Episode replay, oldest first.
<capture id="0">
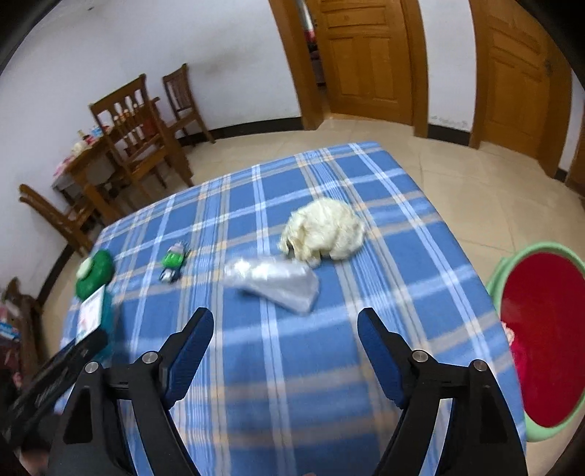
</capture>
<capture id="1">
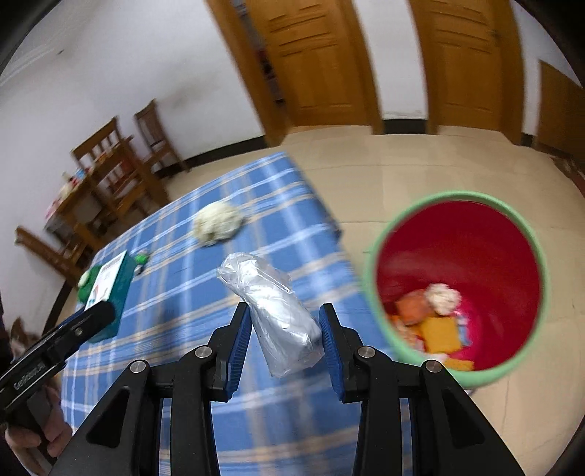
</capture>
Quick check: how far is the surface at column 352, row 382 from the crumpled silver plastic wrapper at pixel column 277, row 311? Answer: Roughly 0.05 m
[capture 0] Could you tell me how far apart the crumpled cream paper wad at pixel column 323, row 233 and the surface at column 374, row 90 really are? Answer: Roughly 1.89 m
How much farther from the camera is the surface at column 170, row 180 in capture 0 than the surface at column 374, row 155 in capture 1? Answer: 0.44 m
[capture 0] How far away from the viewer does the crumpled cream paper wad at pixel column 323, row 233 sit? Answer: Roughly 0.17 m
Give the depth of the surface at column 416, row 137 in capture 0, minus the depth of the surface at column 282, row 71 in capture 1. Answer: -0.26 m
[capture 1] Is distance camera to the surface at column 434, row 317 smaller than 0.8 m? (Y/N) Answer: Y
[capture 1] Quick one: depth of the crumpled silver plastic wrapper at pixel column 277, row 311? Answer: Roughly 0.11 m
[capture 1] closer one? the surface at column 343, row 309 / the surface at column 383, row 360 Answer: The surface at column 383, row 360
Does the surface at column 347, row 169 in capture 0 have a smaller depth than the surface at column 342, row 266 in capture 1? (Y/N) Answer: N
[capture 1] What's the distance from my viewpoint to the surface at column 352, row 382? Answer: Roughly 0.06 m
